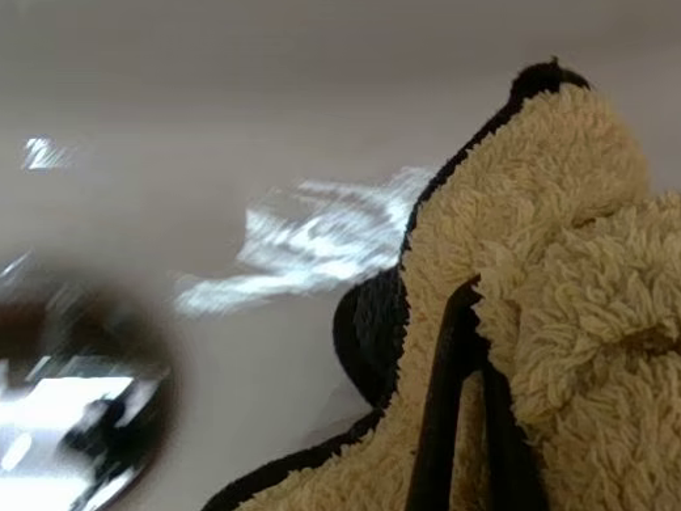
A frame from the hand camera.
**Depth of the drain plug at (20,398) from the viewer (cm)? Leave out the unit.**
22.1

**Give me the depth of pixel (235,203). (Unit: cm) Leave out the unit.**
22.7

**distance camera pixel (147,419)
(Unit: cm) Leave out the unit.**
22.0

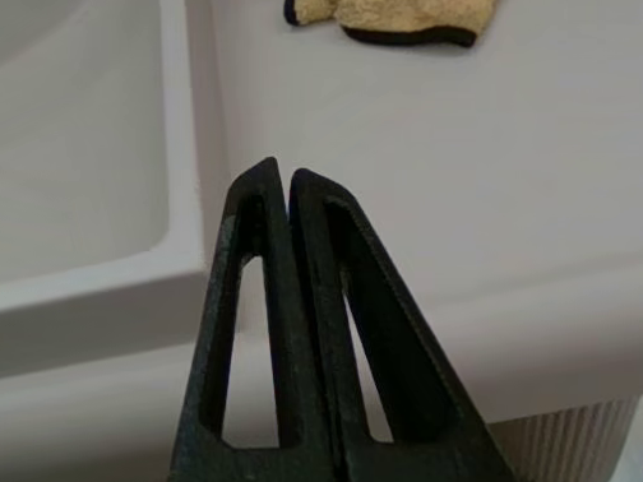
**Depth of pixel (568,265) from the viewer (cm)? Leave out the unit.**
38.2

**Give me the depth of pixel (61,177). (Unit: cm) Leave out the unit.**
51.9

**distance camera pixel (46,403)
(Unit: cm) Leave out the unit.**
38.3

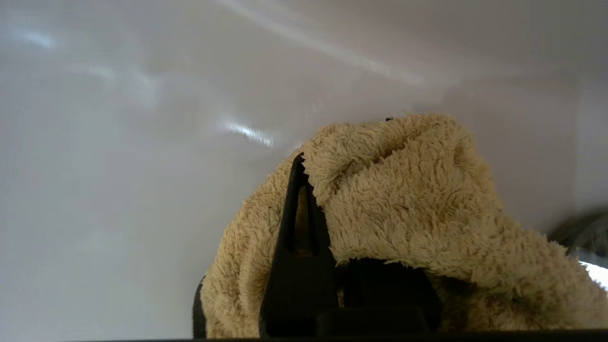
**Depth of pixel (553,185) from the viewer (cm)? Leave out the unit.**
11.9

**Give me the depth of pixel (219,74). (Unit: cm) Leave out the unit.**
12.8

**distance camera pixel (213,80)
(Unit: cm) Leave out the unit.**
12.8

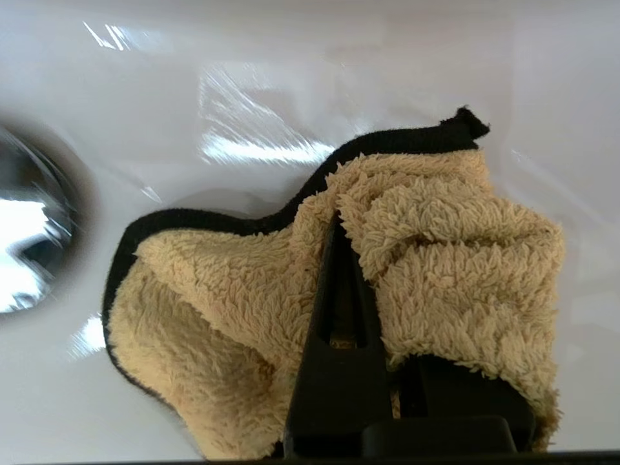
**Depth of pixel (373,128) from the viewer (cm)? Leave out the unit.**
14.8

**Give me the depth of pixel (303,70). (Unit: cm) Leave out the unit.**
14.5

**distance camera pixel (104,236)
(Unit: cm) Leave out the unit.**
15.5

